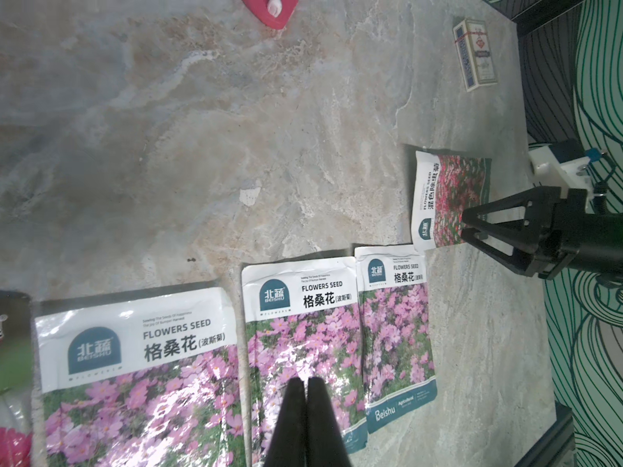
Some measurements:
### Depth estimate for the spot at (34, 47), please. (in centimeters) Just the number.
15.6

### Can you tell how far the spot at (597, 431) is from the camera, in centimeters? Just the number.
50.2

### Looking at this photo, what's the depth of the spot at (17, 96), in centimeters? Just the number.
15.0

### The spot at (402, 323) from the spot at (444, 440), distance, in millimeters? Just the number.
159

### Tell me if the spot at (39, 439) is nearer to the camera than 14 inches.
Yes.

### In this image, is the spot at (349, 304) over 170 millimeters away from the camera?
Yes.

